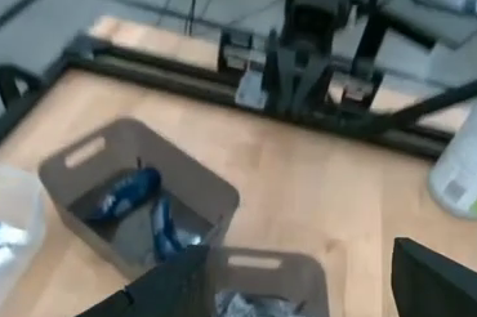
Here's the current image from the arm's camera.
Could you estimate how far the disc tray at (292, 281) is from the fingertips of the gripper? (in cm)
approximately 36.8 centimetres
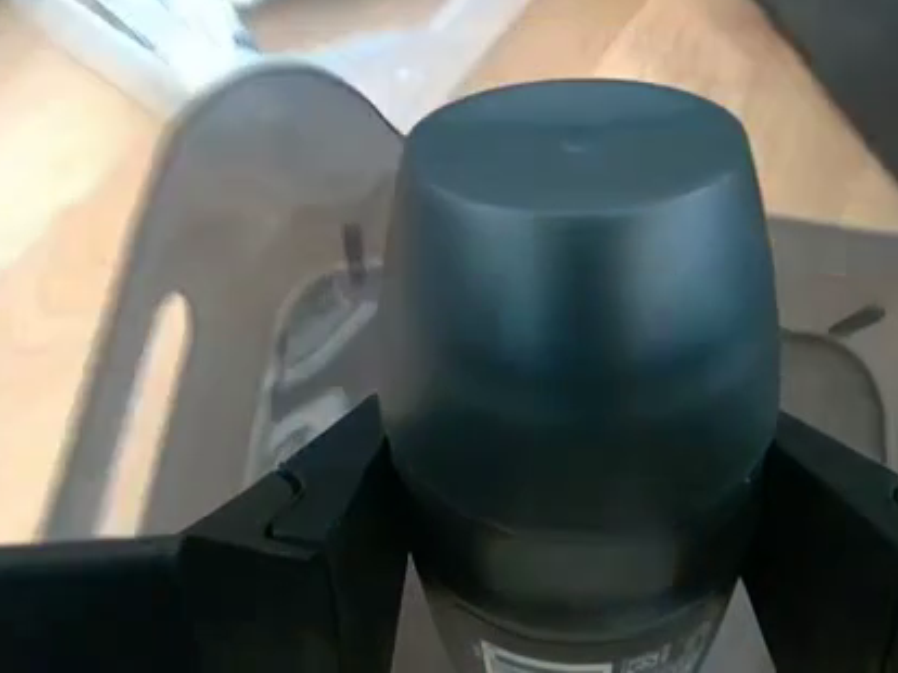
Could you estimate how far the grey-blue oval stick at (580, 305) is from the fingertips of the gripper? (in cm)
approximately 4.6 centimetres
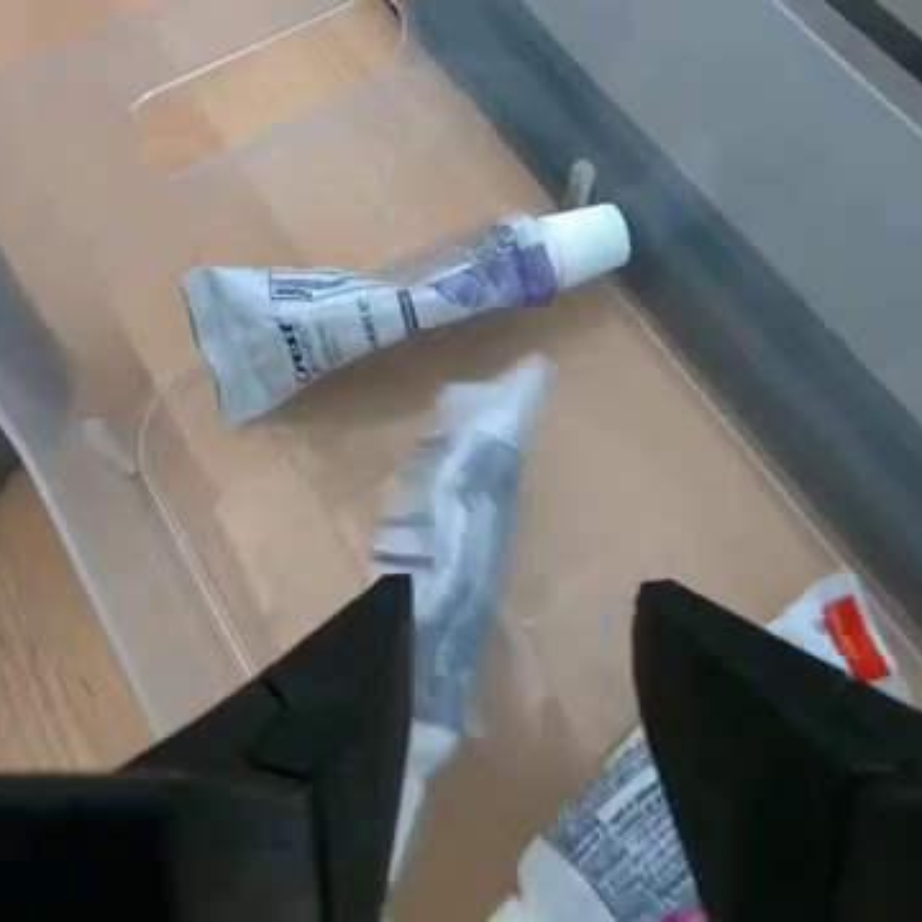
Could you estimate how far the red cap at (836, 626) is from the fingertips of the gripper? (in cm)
approximately 7.7 centimetres
